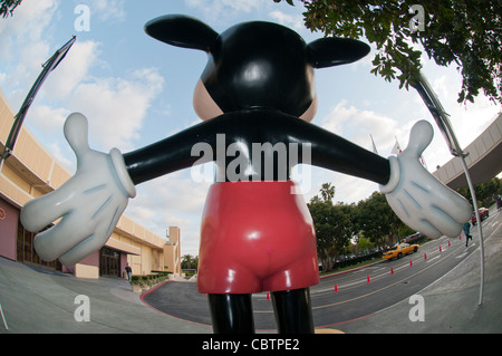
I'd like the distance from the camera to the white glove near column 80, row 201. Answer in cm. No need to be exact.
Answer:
It's about 164cm away.
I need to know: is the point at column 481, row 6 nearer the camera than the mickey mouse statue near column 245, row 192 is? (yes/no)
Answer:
no
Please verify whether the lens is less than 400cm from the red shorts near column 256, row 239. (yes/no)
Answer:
yes
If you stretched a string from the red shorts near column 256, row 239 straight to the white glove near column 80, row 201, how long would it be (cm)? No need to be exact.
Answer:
~93cm
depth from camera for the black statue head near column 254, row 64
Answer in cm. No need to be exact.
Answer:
It's roughly 200cm from the lens.
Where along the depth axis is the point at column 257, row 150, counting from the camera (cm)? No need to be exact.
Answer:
Depth: 193cm.
